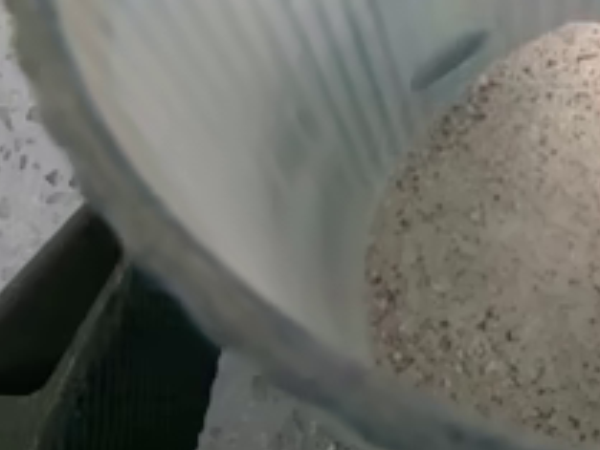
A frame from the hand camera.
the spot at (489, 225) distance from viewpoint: 0.15 m
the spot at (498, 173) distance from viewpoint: 0.15 m
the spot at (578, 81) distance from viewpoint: 0.16 m
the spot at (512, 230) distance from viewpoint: 0.15 m
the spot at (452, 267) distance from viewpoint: 0.15 m
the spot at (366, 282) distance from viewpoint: 0.15 m
